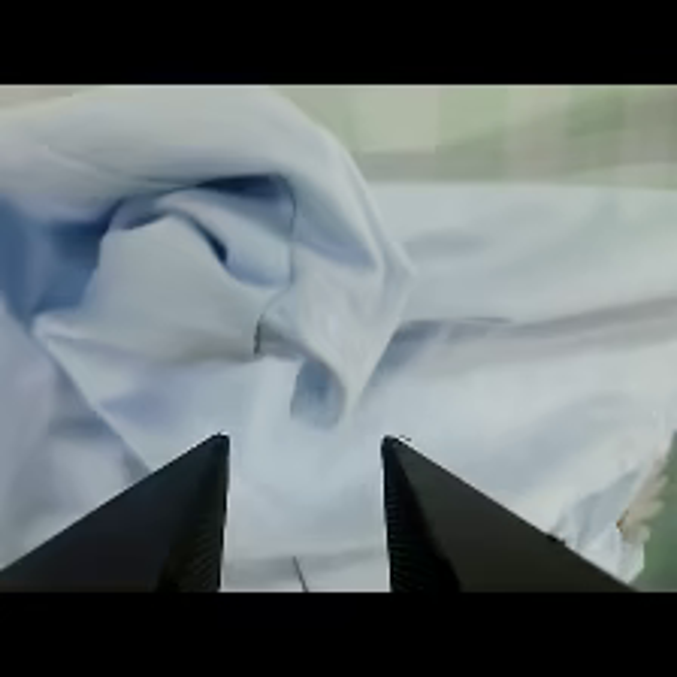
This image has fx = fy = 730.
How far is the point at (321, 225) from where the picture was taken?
27.4 cm
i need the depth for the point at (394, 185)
29.1 cm
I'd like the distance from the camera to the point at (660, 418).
44.4 cm
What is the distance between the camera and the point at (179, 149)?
23.8 cm
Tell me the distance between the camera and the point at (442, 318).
33.2 cm
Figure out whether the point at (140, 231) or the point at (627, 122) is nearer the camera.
The point at (140, 231)
